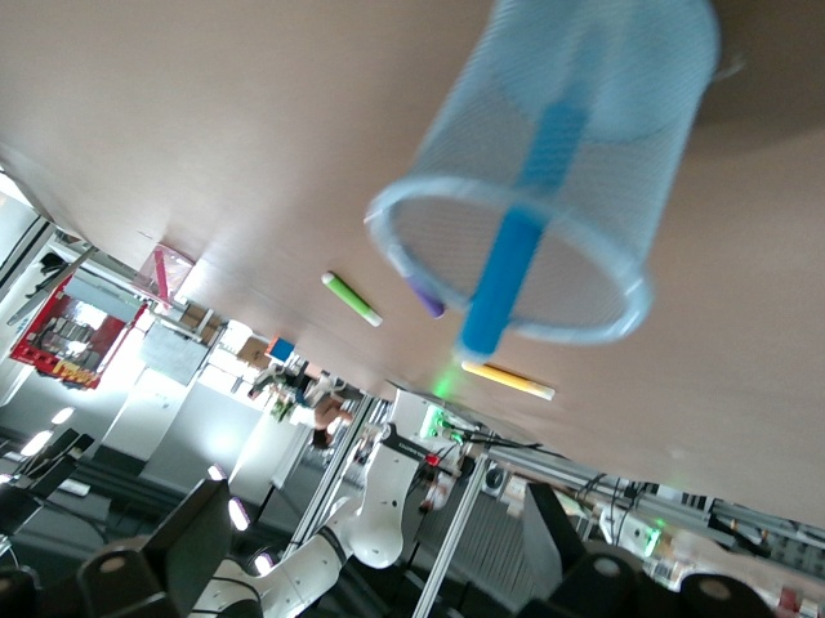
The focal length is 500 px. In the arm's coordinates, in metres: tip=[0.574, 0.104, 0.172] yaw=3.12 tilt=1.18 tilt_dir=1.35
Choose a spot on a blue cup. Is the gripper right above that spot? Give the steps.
Blue cup: pixel (606, 116)
Spot straight below the gripper: (466, 307)
Error right in the image ≈ 0.017 m
Error up in the image ≈ 0.067 m
Image right, in the arm's axes = (cos(yaw), sin(yaw)) = (cos(3.12), sin(3.12)) = (-1.000, 0.022)
Image up, in the arm's axes = (-sin(yaw), cos(yaw)) = (-0.022, -1.000)
Move = error right * image right + error up * image up = 0.017 * (-1.000, 0.022) + 0.067 * (-0.022, -1.000) = (-0.018, -0.067) m
New position = tip + move = (0.574, 0.104) + (-0.018, -0.067) = (0.556, 0.037) m
Length of the move = sqrt((-0.018)^2 + (-0.067)^2) = 0.069 m
Lined up (within 0.02 m)? 0.069 >= 0.02, so no
